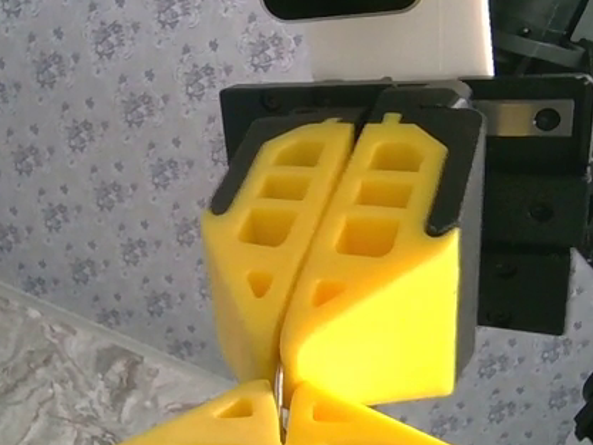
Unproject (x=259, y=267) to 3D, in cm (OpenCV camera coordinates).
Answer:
(-0.7, 0.8, 10.1)

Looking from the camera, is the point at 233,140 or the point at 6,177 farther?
the point at 6,177

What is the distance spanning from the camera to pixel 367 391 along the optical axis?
98mm

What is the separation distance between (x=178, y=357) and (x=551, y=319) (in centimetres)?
75.4

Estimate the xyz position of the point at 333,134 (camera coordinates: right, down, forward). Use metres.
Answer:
(0.008, -0.020, 0.128)

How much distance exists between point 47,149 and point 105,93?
0.117 m

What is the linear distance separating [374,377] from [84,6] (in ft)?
2.109

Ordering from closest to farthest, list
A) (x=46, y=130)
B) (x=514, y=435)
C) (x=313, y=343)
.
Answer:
(x=313, y=343), (x=46, y=130), (x=514, y=435)

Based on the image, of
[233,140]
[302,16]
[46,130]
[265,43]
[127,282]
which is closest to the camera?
[302,16]

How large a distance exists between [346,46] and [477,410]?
2.616ft

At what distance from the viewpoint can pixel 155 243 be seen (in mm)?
757

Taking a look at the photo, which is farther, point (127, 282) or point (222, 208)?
point (127, 282)

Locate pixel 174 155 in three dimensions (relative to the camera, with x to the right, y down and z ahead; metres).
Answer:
(-0.154, -0.084, 0.696)

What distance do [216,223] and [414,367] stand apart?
47 mm

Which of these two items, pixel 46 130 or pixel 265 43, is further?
pixel 46 130

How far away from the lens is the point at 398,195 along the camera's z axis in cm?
11.1

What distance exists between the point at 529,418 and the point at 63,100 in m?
0.786

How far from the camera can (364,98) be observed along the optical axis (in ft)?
0.473

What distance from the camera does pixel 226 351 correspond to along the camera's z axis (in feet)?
0.366

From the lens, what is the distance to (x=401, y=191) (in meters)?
0.110

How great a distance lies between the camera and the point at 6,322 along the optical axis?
2.265ft

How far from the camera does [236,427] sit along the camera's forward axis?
0.076 m

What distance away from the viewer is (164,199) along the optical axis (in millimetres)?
725
